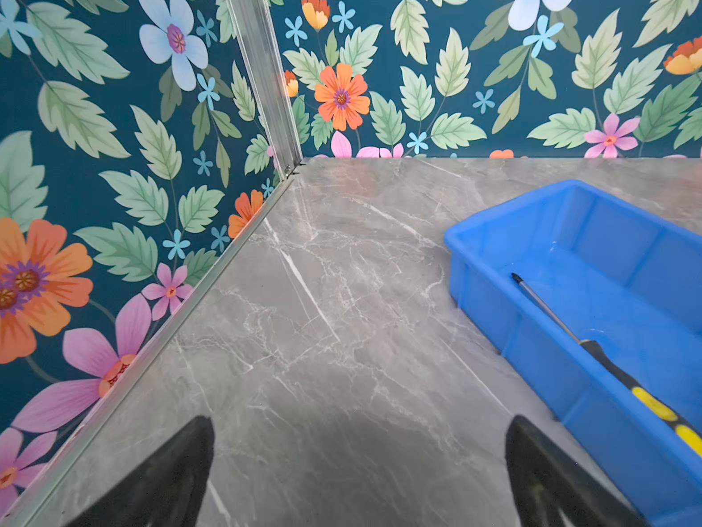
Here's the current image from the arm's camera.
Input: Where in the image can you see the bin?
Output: (645, 250)
